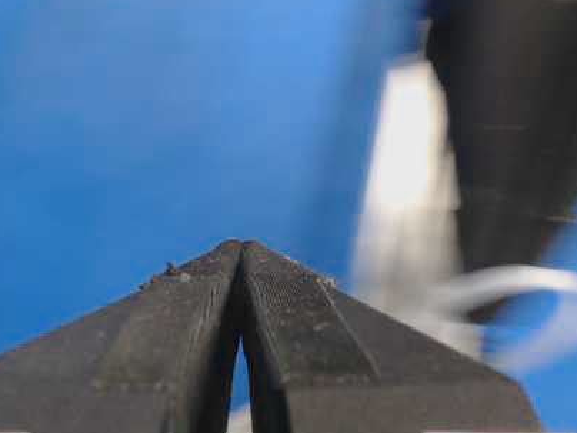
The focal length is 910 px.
Depth to pixel (516,340), please. Measure in centimeters.
28.0 cm
At what distance from the camera does pixel (373,6) appear (centimeters)?
36.9 cm
is pixel (100,23) more distant from the lens than pixel (69,313)
(Y/N)
Y
What distance separates pixel (352,416) from the camera (centimeters)?
7.2 cm
I want to know how far pixel (69,313) is from pixel (373,6). Measure in centimeters.
18.2 cm
Taking depth into account, what's the distance between pixel (100,23) and pixel (69,310) (centimeters)?
13.1 cm
For the log: distance between pixel (516,340) and pixel (46,155) (centimeters)?
16.4 cm
Please report the distance between the lens and pixel (69,310). Measure in centimeters.
26.7 cm
